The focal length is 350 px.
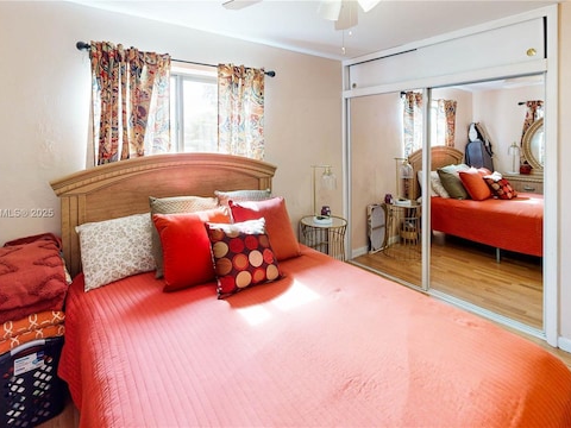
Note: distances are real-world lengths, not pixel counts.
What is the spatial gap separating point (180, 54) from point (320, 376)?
247 cm

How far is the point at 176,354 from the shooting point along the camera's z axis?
1.33m

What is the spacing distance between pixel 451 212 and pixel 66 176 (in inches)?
118

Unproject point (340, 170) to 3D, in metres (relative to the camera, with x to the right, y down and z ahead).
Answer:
(0.61, -0.48, 3.91)

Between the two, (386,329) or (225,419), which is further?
(386,329)

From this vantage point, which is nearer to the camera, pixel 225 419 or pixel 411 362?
pixel 225 419

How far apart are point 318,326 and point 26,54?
2.30 m

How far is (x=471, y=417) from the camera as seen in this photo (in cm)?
102

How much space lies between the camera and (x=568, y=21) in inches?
87.6

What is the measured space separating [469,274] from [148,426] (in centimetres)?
296

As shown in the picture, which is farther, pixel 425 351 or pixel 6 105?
pixel 6 105

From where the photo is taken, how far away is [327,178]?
338cm

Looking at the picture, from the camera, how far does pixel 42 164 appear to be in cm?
219

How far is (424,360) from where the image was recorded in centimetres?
126

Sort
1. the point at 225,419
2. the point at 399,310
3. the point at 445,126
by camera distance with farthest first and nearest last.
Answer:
the point at 445,126, the point at 399,310, the point at 225,419

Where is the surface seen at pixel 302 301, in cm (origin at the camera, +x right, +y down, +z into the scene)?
(9, 44, 177)

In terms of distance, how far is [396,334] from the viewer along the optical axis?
4.70 feet

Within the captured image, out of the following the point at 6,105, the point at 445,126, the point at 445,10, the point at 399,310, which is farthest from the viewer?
the point at 445,126

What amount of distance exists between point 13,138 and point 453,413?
2583 mm

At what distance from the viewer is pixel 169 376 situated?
3.97 ft

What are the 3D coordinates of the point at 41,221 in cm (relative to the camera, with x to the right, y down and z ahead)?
(-155, 5, 222)

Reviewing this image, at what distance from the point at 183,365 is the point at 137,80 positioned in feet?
6.43

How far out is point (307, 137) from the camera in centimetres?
357
